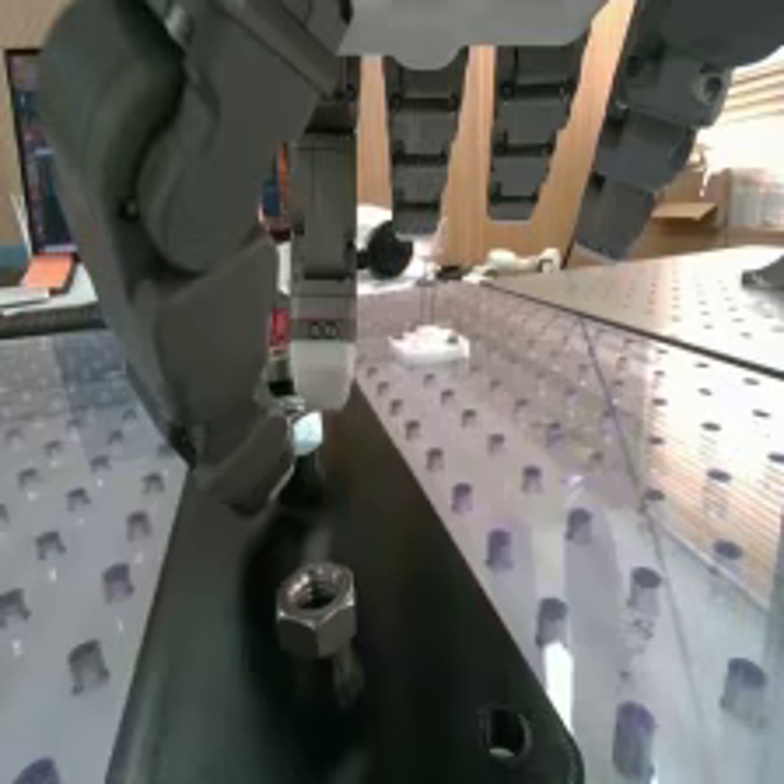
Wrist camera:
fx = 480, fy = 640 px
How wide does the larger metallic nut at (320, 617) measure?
0.012 m
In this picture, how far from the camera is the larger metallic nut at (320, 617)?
0.075 m
